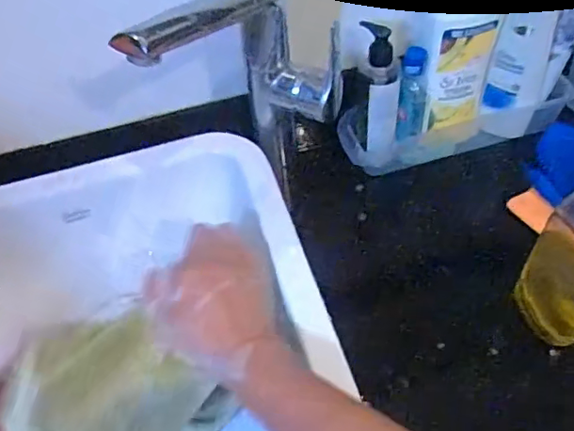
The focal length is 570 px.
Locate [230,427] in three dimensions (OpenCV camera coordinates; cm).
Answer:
(-5.1, 18.8, 50.3)

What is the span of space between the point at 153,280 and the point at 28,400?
0.14 meters

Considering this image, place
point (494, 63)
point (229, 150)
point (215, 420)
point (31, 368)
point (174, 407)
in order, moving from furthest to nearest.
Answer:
1. point (494, 63)
2. point (229, 150)
3. point (215, 420)
4. point (174, 407)
5. point (31, 368)

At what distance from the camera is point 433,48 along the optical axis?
626 millimetres

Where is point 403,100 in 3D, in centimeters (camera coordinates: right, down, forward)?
(13.8, -13.7, 67.2)

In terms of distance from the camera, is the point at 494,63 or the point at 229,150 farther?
the point at 494,63

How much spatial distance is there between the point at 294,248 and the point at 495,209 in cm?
32.0

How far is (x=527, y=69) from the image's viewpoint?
2.236 ft

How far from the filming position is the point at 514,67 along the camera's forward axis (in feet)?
2.23

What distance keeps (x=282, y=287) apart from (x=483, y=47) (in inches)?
14.61

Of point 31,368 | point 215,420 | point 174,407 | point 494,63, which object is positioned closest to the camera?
point 31,368

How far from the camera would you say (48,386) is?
35.3 cm

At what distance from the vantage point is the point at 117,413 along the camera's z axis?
39.1cm

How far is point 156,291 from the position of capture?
0.45 metres

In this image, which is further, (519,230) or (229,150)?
(519,230)

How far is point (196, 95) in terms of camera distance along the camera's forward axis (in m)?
0.66

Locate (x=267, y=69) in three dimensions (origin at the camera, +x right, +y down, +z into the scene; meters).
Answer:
(-0.018, -0.137, 0.529)

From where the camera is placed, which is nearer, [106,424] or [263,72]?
[106,424]

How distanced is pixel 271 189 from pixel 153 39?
19.9 centimetres

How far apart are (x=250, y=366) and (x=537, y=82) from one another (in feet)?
1.72

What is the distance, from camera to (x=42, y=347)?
355 millimetres

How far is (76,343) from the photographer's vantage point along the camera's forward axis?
37.3 centimetres
